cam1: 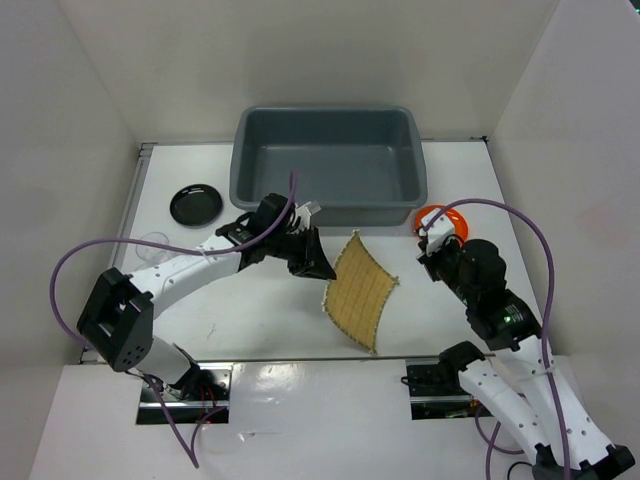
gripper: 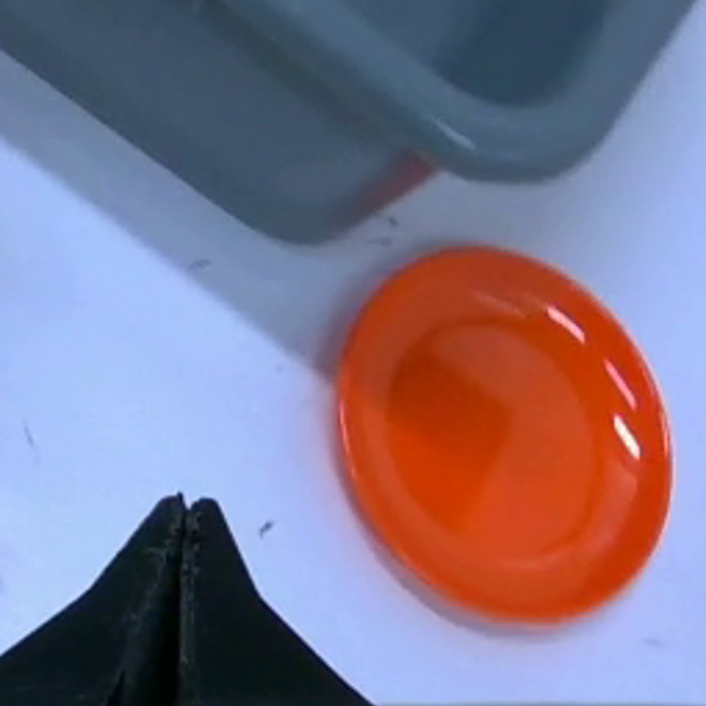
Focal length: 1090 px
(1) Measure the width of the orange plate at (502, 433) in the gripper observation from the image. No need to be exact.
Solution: Around 153 millimetres across.
